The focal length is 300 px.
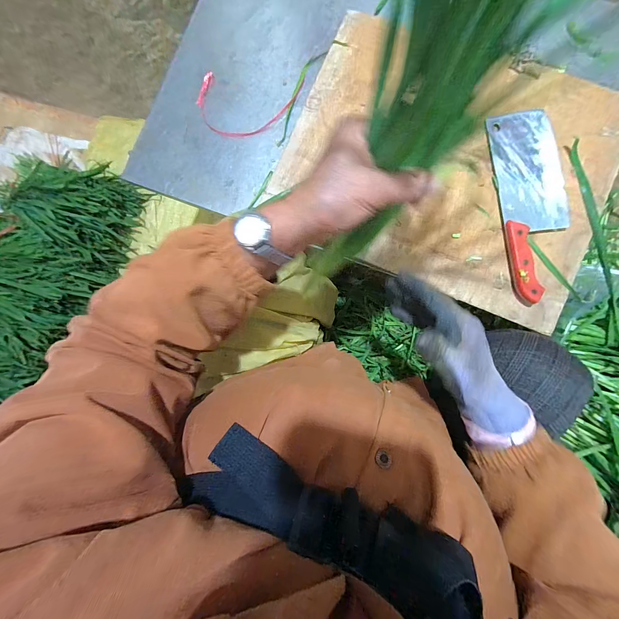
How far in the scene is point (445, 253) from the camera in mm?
465

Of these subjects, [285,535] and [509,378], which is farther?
[509,378]

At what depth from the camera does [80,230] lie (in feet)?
2.58

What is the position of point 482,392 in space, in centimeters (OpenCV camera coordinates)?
(16.4, 7.9, 28.1)

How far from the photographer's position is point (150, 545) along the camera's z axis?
0.477 ft

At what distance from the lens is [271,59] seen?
527 millimetres

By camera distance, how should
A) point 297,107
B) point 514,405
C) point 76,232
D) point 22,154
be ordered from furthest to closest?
point 22,154 → point 76,232 → point 297,107 → point 514,405

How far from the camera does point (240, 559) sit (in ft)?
0.54

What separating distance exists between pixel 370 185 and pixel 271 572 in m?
0.25

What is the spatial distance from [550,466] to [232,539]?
27.7 centimetres

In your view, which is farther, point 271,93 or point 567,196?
point 271,93

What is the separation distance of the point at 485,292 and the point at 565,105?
32.4 cm

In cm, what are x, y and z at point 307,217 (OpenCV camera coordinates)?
(-0.2, -6.8, 22.0)

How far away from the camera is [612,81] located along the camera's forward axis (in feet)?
1.52

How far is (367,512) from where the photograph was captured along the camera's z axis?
0.21 m

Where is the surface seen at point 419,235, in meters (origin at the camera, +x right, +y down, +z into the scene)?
(0.174, -0.118, 0.469)

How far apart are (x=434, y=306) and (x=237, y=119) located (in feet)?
1.56

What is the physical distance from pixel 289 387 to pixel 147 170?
1.616 ft

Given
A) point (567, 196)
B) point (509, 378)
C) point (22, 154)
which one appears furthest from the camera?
point (22, 154)

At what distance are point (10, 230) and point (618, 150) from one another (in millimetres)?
1313

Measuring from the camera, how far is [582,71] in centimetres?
47.6

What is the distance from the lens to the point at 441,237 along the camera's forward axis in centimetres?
46.7

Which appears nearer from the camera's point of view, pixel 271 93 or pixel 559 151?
pixel 559 151
